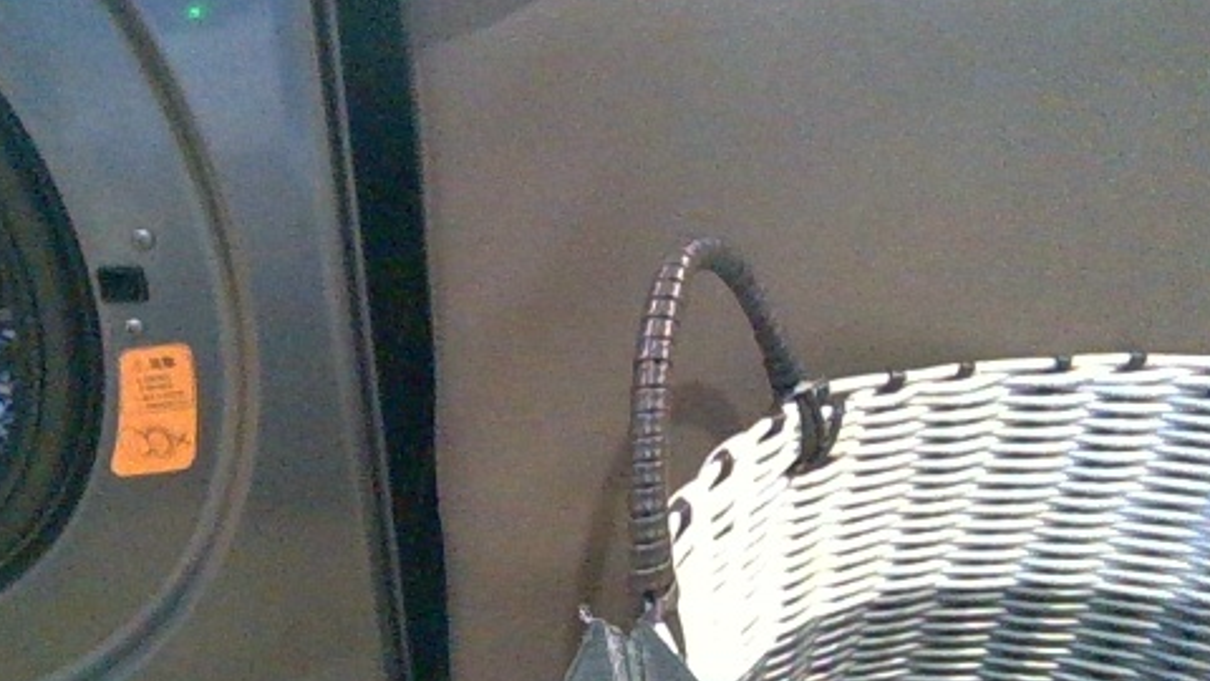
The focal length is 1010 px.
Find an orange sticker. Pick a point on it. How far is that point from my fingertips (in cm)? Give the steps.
Where the fingertips would meet: at (591, 649), depth ≈ 10.0 cm
Orange sticker: at (155, 412), depth ≈ 42.5 cm
Forward = object depth - fingertip depth = 42.5 - 10.0 = 32.5 cm
Right of the fingertips ≈ -15.9 cm
Down from the fingertips ≈ -2.7 cm
Distance = √(forward² + right² + down²) = √(32.5² + (-15.9)² + (-2.7)²) = 36.3 cm
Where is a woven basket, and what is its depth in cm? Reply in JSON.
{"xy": [1014, 541], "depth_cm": 44.9}
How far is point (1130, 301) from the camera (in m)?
0.408
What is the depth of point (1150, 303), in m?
0.408
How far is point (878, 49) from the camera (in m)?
0.359
